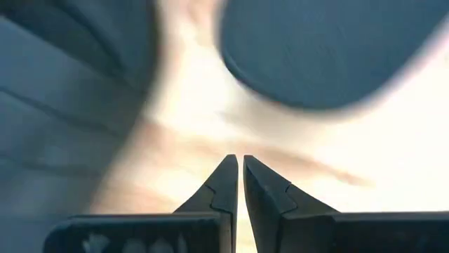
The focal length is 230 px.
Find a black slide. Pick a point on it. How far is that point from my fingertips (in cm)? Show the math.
Where the fingertips would meet: pixel (245, 165), depth ≈ 10.9 cm
Black slide: pixel (313, 52), depth ≈ 10.3 cm
Forward = object depth - fingertip depth = 10.3 - 10.9 = -0.6 cm
Right of the fingertips ≈ 3.0 cm
Down from the fingertips ≈ -5.2 cm
Distance = √(forward² + right² + down²) = √((-0.6)² + 3.0² + (-5.2)²) = 6.0 cm
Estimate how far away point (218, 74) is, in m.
0.120
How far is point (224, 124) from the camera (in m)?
0.126
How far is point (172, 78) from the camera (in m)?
0.126
